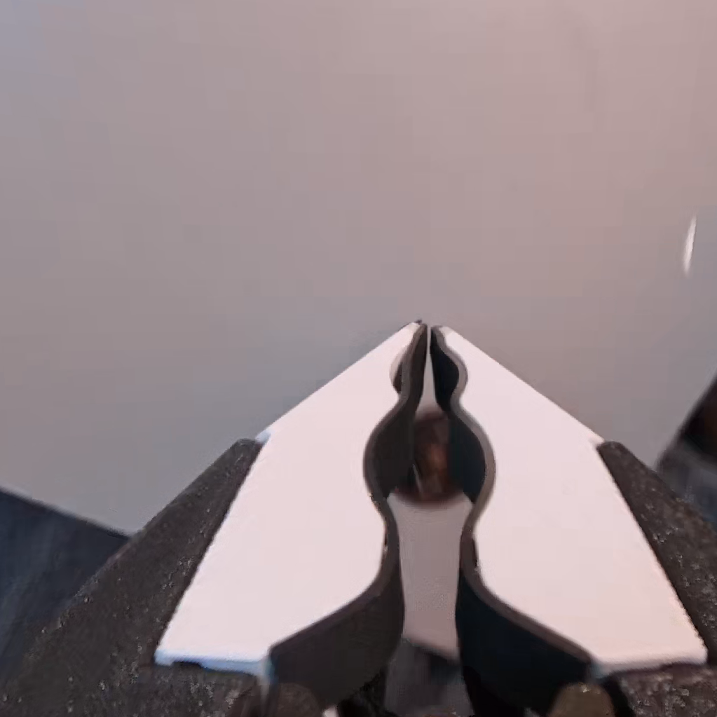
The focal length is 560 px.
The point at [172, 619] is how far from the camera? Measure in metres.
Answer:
0.070 metres
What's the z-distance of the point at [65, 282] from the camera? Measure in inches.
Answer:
6.7 inches
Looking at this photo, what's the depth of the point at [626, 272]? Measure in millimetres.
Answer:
173 millimetres
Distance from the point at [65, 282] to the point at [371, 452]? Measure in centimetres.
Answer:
11.7 centimetres
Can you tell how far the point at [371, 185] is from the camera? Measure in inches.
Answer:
6.5 inches
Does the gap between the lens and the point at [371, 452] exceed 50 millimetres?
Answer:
Yep
